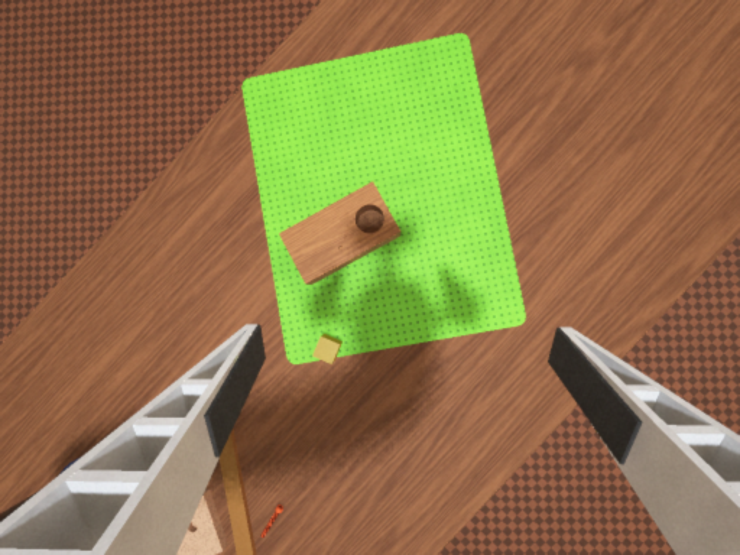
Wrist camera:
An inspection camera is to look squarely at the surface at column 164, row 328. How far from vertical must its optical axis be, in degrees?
Approx. 0°

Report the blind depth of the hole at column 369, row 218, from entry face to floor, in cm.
Approx. 2.6cm

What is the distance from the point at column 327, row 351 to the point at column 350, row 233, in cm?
Approx. 12.8cm

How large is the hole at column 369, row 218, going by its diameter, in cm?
Approx. 3.1cm

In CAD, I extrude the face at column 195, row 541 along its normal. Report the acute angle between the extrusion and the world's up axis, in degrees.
Approx. 0°

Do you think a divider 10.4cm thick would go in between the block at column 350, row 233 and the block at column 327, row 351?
No

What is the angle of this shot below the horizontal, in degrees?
Approx. 86°

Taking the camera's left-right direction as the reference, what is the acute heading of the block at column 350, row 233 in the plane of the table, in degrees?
Approx. 29°

